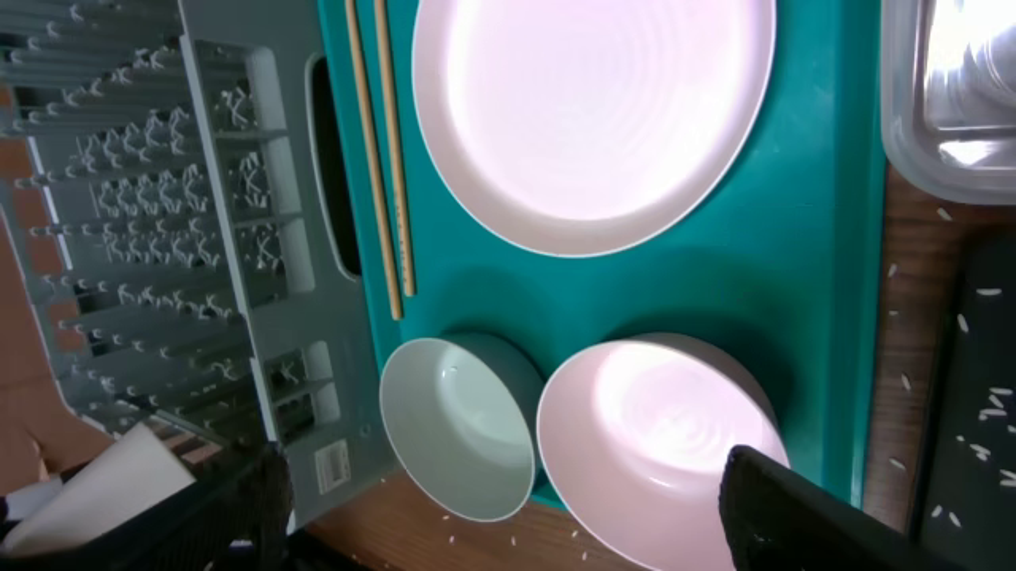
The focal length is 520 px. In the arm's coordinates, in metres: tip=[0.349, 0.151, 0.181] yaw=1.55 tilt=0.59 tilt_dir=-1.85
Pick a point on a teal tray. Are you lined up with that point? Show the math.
Teal tray: at (753, 278)
Spot straight below the gripper: (719, 264)
Offset right in the picture ≈ 0.015 m
Offset up in the picture ≈ -0.005 m
Picture right, in the arm's axes = (cos(yaw), sin(yaw)) = (cos(1.55), sin(1.55)) = (0.021, 1.000)
Picture up, in the arm's axes = (-sin(yaw), cos(yaw)) = (-1.000, 0.021)
Move = offset right * picture right + offset up * picture up = 0.015 * (0.021, 1.000) + (-0.005) * (-1.000, 0.021) = (0.005, 0.015) m
Target = tip + move = (0.349, 0.151) + (0.005, 0.015) = (0.354, 0.166) m
Distance to move = sqrt(0.005^2 + 0.015^2) = 0.016 m
Lined up (within 0.02 m)? 0.016 < 0.02, so yes
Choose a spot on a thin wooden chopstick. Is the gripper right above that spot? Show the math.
Thin wooden chopstick: at (369, 129)
Spot straight below the gripper: (719, 264)
Offset right in the picture ≈ -0.229 m
Offset up in the picture ≈ 0.062 m
Picture right, in the arm's axes = (cos(yaw), sin(yaw)) = (cos(1.55), sin(1.55)) = (0.021, 1.000)
Picture up, in the arm's axes = (-sin(yaw), cos(yaw)) = (-1.000, 0.021)
Move = offset right * picture right + offset up * picture up = -0.229 * (0.021, 1.000) + 0.062 * (-1.000, 0.021) = (-0.067, -0.228) m
Target = tip + move = (0.349, 0.151) + (-0.067, -0.228) = (0.282, -0.077) m
Distance to move = sqrt((-0.067)^2 + (-0.228)^2) = 0.238 m
Lined up (within 0.02 m)? 0.238 >= 0.02, so no
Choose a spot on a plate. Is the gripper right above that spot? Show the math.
Plate: at (588, 97)
Spot straight below the gripper: (719, 264)
Offset right in the picture ≈ -0.071 m
Offset up in the picture ≈ 0.078 m
Picture right, in the arm's axes = (cos(yaw), sin(yaw)) = (cos(1.55), sin(1.55)) = (0.021, 1.000)
Picture up, in the arm's axes = (-sin(yaw), cos(yaw)) = (-1.000, 0.021)
Move = offset right * picture right + offset up * picture up = -0.071 * (0.021, 1.000) + 0.078 * (-1.000, 0.021) = (-0.079, -0.069) m
Target = tip + move = (0.349, 0.151) + (-0.079, -0.069) = (0.270, 0.082) m
Distance to move = sqrt((-0.079)^2 + (-0.069)^2) = 0.105 m
Lined up (within 0.02 m)? 0.105 >= 0.02, so no
